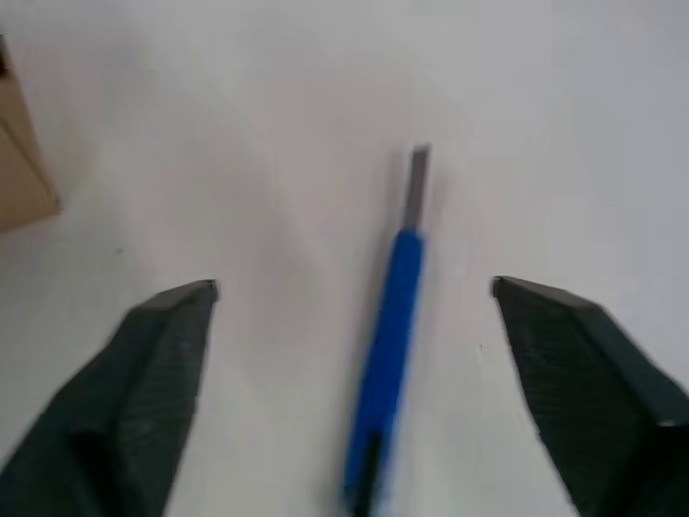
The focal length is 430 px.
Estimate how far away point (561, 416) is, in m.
0.07
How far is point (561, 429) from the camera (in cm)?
7.4
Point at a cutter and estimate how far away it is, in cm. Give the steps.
Pixel: (390, 324)
Opposite edges: (374, 329), (411, 335)
Apparent size = √((411 − 374)² + (335 − 329)²) = 37 px
Physical size ≈ 1.4 cm
Depth = focal length × physical size ÷ apparent size = 430 × 1.4 ÷ 37 = 16.3 cm
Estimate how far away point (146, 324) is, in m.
0.07
